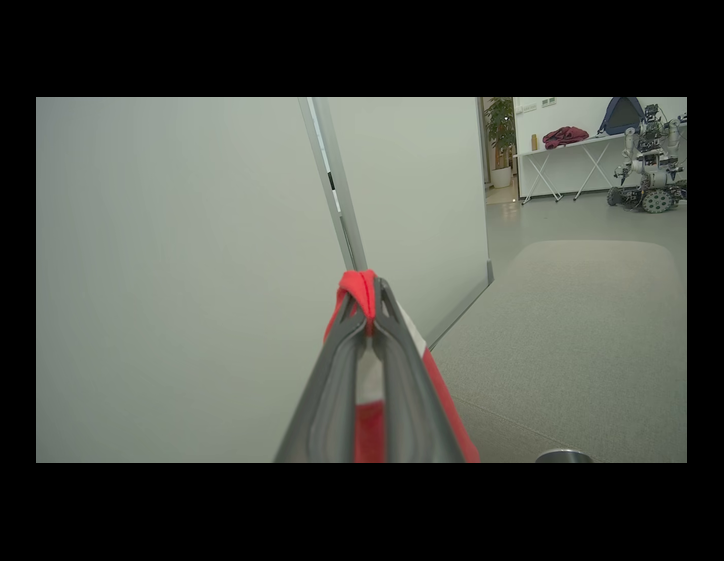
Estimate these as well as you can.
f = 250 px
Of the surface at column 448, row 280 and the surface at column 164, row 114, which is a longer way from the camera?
I think the surface at column 448, row 280.
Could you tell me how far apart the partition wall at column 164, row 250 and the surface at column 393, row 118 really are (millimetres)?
787 mm or so.
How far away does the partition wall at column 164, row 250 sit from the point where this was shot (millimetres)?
Roughly 447 mm from the viewpoint.
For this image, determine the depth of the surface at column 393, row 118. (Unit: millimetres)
Estimated at 843 mm.
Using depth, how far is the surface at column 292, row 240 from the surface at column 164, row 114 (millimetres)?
roughly 342 mm
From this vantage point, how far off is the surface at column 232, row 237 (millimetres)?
It's roughly 531 mm from the lens.
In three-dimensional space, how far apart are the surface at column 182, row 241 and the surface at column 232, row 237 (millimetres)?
My estimate is 93 mm.
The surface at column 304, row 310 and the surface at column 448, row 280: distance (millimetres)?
Roughly 770 mm in a straight line.
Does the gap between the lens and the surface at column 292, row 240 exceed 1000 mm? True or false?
False
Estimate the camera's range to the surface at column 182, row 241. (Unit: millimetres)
Around 466 mm.
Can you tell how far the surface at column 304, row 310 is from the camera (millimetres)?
675 mm from the camera.
